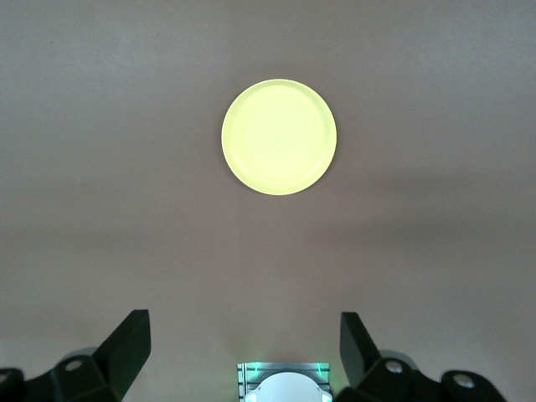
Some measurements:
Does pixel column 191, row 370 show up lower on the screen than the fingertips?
yes
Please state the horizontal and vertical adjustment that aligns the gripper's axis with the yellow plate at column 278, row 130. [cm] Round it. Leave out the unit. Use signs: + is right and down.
3, -13
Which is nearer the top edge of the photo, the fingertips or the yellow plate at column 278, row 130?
the yellow plate at column 278, row 130
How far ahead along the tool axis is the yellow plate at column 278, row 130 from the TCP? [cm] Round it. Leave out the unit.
38
